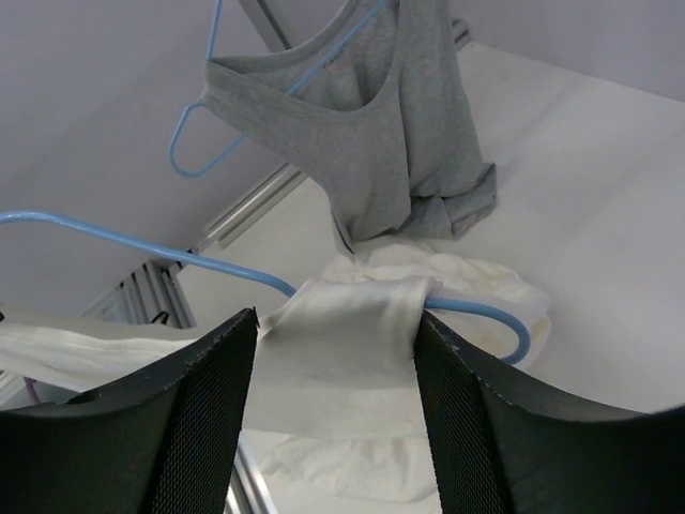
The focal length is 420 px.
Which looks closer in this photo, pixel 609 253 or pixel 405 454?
pixel 405 454

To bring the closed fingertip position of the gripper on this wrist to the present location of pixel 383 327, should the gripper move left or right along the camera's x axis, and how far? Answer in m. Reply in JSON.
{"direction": "right", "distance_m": 0.018}

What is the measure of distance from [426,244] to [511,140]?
210mm

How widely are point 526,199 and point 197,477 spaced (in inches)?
21.48

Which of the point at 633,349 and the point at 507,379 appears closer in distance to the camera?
the point at 507,379

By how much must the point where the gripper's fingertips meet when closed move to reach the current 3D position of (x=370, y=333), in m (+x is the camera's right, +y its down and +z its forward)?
(0.014, 0.006, 0.001)

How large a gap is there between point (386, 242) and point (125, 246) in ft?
1.77

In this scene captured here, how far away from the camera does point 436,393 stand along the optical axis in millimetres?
121

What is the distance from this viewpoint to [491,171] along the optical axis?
583mm

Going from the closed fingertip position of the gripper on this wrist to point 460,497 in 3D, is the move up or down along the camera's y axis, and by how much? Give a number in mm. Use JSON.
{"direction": "down", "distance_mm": 36}

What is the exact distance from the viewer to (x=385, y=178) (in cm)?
49.6

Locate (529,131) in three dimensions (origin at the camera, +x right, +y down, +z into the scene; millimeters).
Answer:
(271, -188, 604)

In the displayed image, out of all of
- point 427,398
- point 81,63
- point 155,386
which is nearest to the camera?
point 155,386

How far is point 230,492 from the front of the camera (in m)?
0.50

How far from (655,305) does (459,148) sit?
0.27 meters

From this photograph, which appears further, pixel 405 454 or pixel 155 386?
pixel 405 454

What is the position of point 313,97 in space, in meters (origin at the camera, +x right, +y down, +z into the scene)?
(-0.027, -0.152, 0.390)

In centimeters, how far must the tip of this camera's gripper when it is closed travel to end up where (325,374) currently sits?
3.0

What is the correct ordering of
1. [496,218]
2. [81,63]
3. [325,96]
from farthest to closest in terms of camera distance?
[81,63] > [496,218] > [325,96]

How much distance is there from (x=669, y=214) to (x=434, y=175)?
26.8cm

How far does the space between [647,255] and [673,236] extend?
0.04 m

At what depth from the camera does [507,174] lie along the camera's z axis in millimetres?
581

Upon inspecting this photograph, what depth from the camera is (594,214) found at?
496 millimetres

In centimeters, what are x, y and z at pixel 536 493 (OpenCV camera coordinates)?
(3.0, 3.6, 6.4)

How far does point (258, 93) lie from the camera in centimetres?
34.7

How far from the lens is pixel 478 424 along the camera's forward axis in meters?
0.09

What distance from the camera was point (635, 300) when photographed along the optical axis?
42.9 cm
